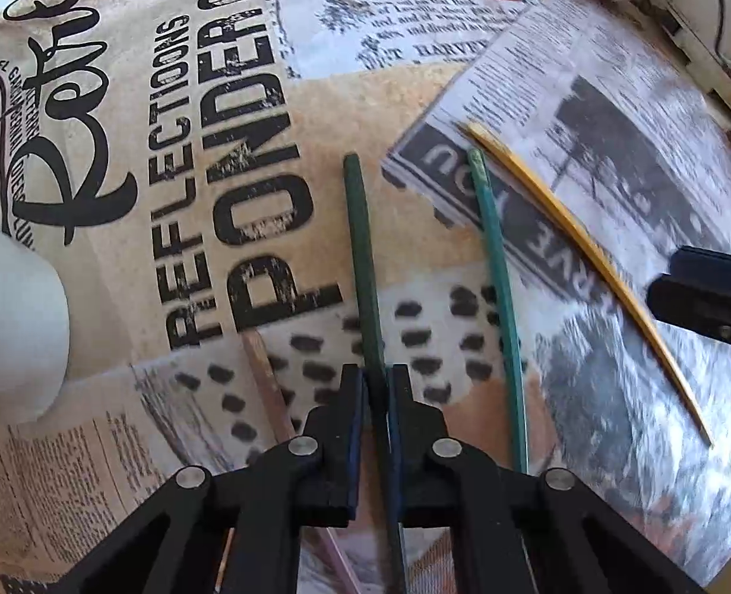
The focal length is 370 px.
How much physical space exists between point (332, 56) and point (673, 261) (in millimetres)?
185

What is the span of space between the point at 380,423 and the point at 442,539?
56 mm

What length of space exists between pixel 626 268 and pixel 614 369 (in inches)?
1.97

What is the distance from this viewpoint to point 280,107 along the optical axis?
149 millimetres

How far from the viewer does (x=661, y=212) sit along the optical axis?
15.4 cm

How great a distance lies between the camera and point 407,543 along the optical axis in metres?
0.116

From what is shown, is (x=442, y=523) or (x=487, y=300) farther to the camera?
(x=487, y=300)

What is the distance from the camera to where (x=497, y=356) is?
5.23 inches

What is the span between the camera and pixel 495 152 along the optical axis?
150 millimetres

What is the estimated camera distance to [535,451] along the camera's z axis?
12.6cm

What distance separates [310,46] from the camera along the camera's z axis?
159 millimetres

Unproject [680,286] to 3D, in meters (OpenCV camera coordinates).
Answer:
(0.110, -0.003, 0.093)

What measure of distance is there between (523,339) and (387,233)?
0.224ft

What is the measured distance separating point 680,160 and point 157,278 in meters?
0.313

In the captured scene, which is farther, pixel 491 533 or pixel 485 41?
pixel 485 41

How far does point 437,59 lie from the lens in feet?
0.531

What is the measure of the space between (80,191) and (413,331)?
0.171m

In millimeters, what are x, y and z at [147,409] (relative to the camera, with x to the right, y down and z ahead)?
(-85, 44, 119)

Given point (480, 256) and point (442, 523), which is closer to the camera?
point (442, 523)

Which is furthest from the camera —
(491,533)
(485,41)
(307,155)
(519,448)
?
(485,41)

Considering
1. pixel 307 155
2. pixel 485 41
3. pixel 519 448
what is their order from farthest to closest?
pixel 485 41 → pixel 307 155 → pixel 519 448

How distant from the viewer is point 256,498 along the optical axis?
6.4 cm

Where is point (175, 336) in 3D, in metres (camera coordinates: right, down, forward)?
(-0.073, 0.015, 0.126)
